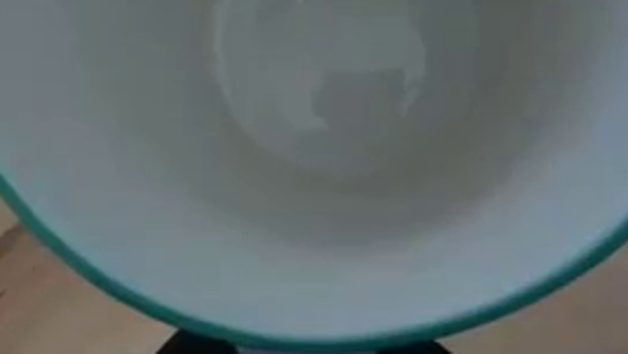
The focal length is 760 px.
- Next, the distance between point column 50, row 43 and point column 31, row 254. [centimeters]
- Roughly 14.3cm in a straight line.
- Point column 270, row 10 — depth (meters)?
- The camera is 0.108m from point column 270, row 10.
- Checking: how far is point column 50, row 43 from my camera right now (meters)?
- Point column 50, row 43 sits about 0.083m away.
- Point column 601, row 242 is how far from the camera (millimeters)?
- 66mm, roughly.
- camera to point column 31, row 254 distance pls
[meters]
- It's 0.210m away.
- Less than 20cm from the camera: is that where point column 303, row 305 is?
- Yes
